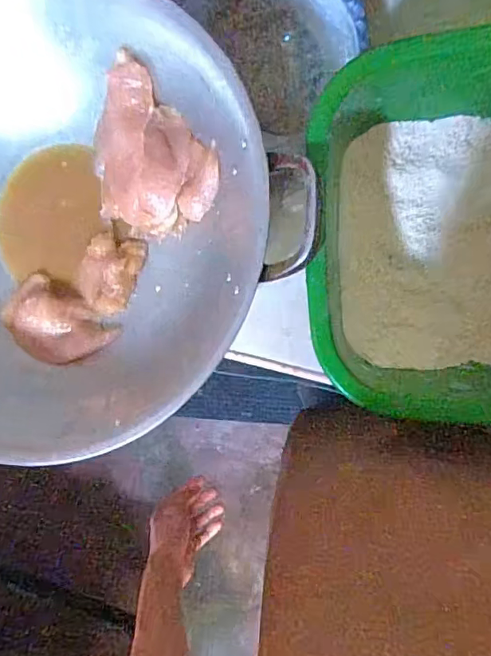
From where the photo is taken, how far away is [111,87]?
1.659ft

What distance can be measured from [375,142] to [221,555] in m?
1.249

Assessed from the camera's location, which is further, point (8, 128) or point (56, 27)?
point (8, 128)

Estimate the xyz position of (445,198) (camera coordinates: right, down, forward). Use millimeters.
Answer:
(203, -131, 508)

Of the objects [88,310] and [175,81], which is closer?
[175,81]

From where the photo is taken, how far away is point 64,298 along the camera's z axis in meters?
0.549

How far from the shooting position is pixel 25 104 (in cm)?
55.9

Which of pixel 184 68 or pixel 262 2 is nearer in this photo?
pixel 184 68

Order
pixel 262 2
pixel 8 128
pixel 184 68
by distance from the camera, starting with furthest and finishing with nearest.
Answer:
pixel 8 128, pixel 262 2, pixel 184 68

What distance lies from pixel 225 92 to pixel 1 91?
0.898 ft

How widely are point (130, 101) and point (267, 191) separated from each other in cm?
19.8

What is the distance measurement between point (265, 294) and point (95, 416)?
220 millimetres

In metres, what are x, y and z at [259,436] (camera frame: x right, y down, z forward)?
(0.039, 0.305, 1.414)

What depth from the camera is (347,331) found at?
19.56 inches

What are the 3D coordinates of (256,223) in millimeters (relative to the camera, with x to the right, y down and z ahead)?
(9, -90, 431)

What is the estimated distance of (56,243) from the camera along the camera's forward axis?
1.816ft

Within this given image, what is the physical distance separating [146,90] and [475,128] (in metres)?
0.326

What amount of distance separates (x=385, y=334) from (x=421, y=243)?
0.102 meters

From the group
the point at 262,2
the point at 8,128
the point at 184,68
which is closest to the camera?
the point at 184,68

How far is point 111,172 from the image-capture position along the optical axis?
522 millimetres

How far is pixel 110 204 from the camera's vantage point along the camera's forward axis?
53.5 cm

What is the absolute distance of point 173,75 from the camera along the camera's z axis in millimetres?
478

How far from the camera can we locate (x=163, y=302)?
0.519 meters
